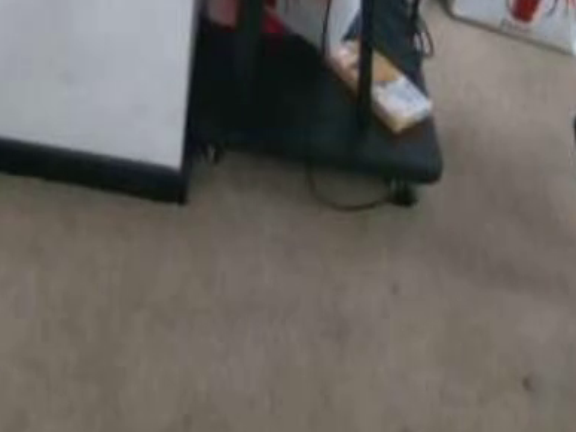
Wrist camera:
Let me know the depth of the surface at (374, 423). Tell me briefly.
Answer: About 97.6 centimeters.
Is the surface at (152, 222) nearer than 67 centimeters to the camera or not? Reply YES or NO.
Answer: NO.
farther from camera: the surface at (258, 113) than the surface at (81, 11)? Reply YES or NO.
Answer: YES.
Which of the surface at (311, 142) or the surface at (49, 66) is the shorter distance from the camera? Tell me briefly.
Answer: the surface at (49, 66)
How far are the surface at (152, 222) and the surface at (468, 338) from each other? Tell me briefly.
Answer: About 47.8 centimeters.
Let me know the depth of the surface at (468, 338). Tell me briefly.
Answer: Looks like 109.8 centimeters.
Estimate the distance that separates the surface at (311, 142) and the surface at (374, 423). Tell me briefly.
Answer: 35.6 centimeters
